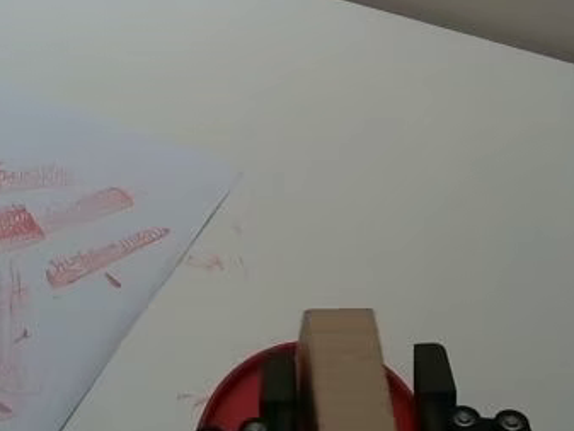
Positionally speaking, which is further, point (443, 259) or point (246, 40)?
point (246, 40)

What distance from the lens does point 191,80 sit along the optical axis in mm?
305

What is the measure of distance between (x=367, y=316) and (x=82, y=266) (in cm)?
11.1

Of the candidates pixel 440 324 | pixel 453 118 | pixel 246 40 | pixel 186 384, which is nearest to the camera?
pixel 186 384

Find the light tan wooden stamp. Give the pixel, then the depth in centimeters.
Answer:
(350,404), 14.8 centimeters

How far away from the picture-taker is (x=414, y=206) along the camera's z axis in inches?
10.54

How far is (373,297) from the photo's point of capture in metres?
0.236

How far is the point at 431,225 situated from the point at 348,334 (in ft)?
0.377

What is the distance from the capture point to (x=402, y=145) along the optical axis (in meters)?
0.289

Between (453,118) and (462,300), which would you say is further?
(453,118)

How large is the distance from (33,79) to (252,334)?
15.7 cm

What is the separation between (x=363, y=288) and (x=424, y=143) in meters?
0.084

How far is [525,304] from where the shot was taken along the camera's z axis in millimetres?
239

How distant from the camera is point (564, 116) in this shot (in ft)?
1.008

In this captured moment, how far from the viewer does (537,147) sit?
0.294m

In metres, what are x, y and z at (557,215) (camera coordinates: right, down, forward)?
(0.112, 0.000, 0.270)

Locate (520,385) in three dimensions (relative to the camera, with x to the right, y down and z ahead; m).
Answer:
(0.076, 0.055, 0.213)

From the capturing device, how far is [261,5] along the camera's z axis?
34.6 centimetres
